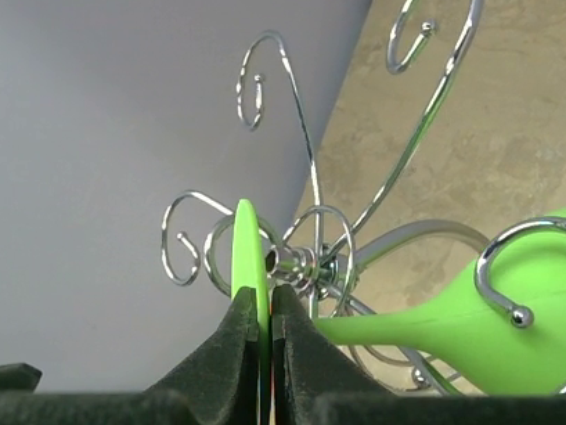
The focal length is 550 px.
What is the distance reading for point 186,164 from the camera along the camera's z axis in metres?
0.780

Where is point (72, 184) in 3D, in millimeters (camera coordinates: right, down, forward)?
(-277, -36, 711)

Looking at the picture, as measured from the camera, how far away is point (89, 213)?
728 millimetres

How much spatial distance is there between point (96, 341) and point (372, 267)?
0.410 m

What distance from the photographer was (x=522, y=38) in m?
0.578

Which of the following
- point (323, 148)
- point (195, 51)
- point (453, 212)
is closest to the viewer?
point (453, 212)

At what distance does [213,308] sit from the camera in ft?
2.789

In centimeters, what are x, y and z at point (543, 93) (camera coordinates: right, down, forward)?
(25.4, -11.6, 53.8)

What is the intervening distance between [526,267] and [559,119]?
1.385ft

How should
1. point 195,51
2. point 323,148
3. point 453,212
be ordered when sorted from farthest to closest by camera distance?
point 323,148 → point 195,51 → point 453,212

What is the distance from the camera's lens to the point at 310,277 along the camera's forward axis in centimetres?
22.4

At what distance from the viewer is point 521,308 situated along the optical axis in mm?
143

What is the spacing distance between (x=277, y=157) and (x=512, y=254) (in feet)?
2.302

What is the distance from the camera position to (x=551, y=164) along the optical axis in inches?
20.10

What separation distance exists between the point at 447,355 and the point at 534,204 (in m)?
0.404

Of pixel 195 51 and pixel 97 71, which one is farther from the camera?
pixel 195 51

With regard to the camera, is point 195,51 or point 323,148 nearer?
point 195,51

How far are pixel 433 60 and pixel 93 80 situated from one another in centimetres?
43.0

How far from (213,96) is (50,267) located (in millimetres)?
326

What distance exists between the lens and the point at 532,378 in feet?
0.479

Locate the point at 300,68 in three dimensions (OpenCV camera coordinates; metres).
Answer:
(0.027, -0.218, 0.836)

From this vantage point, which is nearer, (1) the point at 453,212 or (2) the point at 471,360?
(2) the point at 471,360

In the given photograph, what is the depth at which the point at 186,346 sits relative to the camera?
2.758 feet
